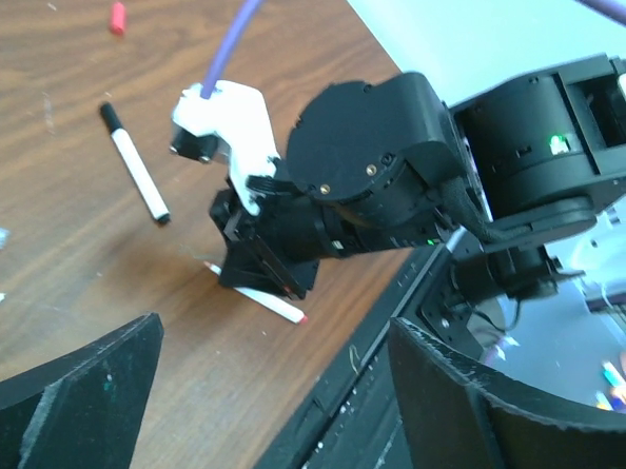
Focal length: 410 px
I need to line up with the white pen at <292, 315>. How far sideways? Just about 6mm right.
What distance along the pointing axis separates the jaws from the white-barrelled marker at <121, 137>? Roughly 244mm ahead of the tips.
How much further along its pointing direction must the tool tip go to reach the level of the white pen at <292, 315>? Approximately 146mm.
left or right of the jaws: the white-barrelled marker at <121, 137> That's left.
